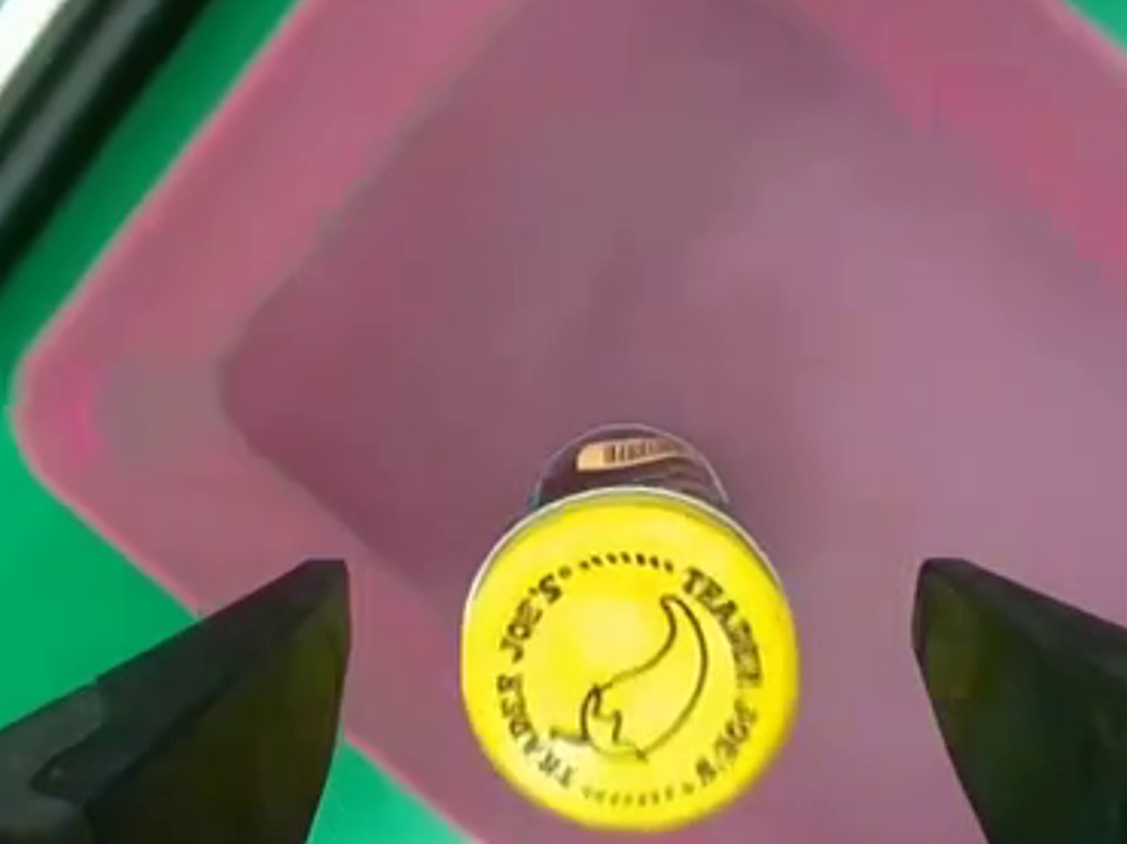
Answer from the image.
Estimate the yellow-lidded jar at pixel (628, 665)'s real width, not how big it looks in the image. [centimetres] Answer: about 4.8 cm
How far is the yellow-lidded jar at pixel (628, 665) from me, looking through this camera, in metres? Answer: about 0.140 m
